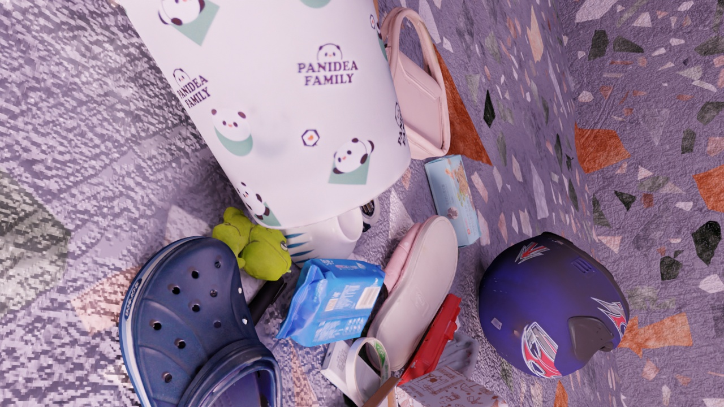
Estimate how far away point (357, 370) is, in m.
0.646
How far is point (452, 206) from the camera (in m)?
0.978
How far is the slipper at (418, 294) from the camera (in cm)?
78.7
